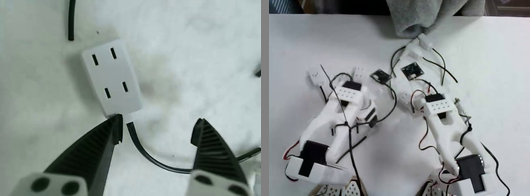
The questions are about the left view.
The white outlet block at (112, 77) is roughly 3 centimeters across.
At its longest, the white outlet block at (112, 77) measures roughly 4 centimeters.
